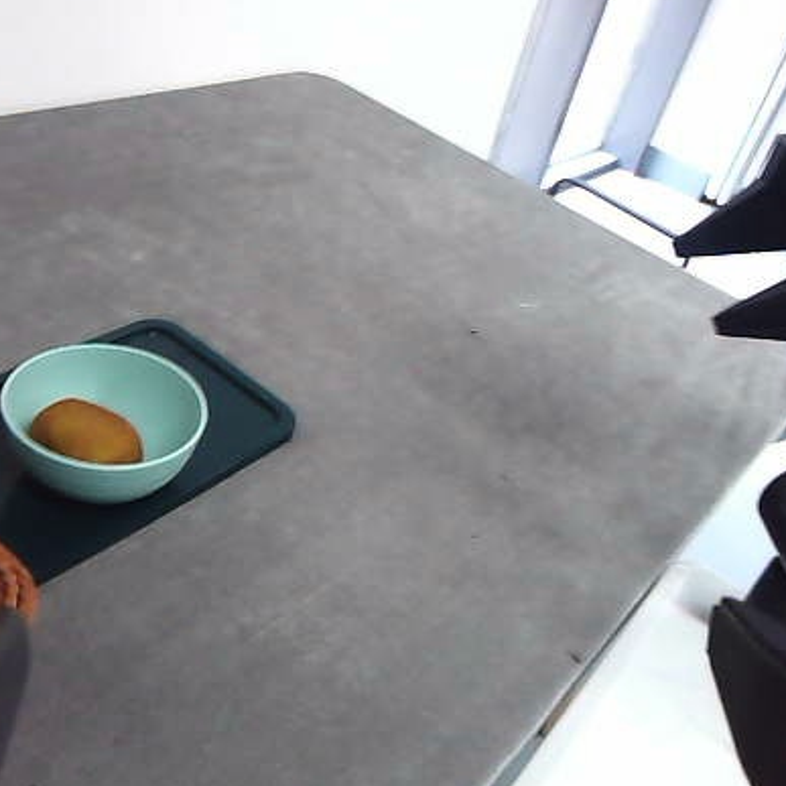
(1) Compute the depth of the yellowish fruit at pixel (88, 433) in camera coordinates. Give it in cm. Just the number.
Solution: 54.9
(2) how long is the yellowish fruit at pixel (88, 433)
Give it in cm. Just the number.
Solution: 6.5
